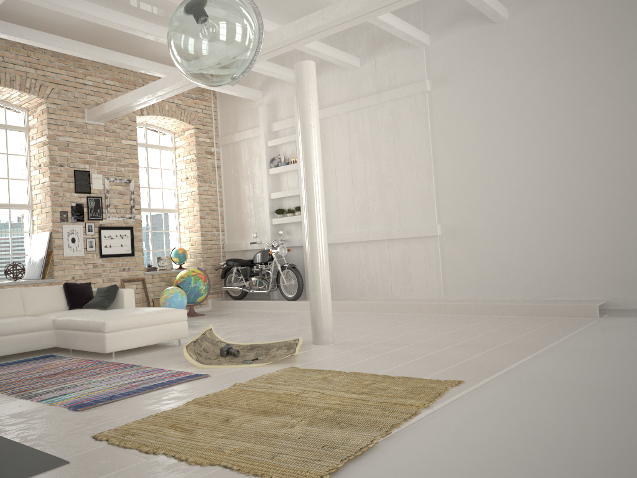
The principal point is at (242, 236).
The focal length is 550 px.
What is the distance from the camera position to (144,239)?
1101cm

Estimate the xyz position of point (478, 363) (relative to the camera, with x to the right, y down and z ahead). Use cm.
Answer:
(194, 104, 456)

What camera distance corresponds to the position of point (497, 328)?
6.35m

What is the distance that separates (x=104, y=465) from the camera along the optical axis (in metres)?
2.72

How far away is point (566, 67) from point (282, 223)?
512 cm

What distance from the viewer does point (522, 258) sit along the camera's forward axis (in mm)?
7704

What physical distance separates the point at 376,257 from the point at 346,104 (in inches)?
105

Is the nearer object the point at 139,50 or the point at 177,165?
the point at 139,50

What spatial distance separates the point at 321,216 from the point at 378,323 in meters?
2.22

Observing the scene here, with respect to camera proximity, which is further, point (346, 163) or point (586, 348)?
point (346, 163)

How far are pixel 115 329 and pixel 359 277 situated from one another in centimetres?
491

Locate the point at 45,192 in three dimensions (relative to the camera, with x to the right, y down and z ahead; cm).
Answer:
(-319, -71, 902)

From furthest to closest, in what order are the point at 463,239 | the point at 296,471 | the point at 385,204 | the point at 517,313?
the point at 385,204
the point at 463,239
the point at 517,313
the point at 296,471

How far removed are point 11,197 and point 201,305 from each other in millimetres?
4092

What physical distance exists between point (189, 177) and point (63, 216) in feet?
10.3

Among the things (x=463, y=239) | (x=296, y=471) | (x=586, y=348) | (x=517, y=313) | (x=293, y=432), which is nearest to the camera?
(x=296, y=471)

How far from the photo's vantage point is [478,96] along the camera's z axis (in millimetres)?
8095

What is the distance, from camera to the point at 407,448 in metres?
2.76

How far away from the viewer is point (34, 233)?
30.4 feet

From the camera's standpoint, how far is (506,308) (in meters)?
7.30

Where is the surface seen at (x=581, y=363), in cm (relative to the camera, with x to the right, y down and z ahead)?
(271, 101, 443)

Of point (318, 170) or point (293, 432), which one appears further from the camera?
point (318, 170)

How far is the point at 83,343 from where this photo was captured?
610cm
